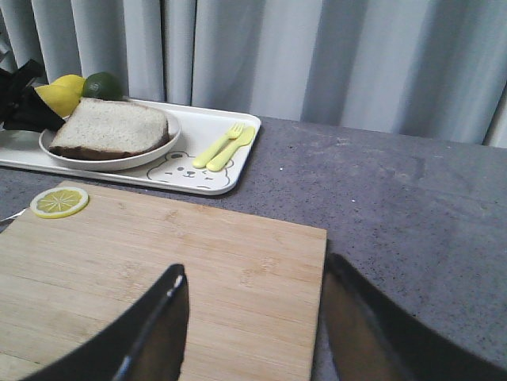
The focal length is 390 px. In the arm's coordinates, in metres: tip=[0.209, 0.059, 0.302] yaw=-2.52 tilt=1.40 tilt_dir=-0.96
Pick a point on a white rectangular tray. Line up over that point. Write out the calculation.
White rectangular tray: pixel (171, 172)
Where the gripper would land: below the picture
Offset right in the picture: about -0.110 m
Offset up in the picture: about 0.387 m
Picture right, in the arm's axes = (cos(yaw), sin(yaw)) = (cos(-2.52), sin(-2.52)) = (-0.813, -0.582)
Picture up, in the arm's axes = (-sin(yaw), cos(yaw)) = (0.582, -0.813)
Move = offset right * picture right + offset up * picture up = -0.110 * (-0.813, -0.582) + 0.387 * (0.582, -0.813) = (0.315, -0.251) m
New position = tip + move = (0.209, 0.059) + (0.315, -0.251) = (0.524, -0.192) m
Distance to move = sqrt(0.315^2 + (-0.251)^2) = 0.403 m
Already lined up (within 0.02 m)? 0.403 >= 0.02, so no
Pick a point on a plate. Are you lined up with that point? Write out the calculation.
Plate: pixel (99, 166)
Where the gripper would land: below the picture
Offset right in the picture: about -0.197 m
Offset up in the picture: about 0.367 m
Picture right, in the arm's axes = (cos(yaw), sin(yaw)) = (cos(-2.52), sin(-2.52)) = (-0.813, -0.582)
Picture up, in the arm's axes = (-sin(yaw), cos(yaw)) = (0.582, -0.813)
Move = offset right * picture right + offset up * picture up = -0.197 * (-0.813, -0.582) + 0.367 * (0.582, -0.813) = (0.374, -0.184) m
New position = tip + move = (0.209, 0.059) + (0.374, -0.184) = (0.583, -0.125) m
Distance to move = sqrt(0.374^2 + (-0.184)^2) = 0.417 m
Lined up (within 0.02 m)? 0.417 >= 0.02, so no
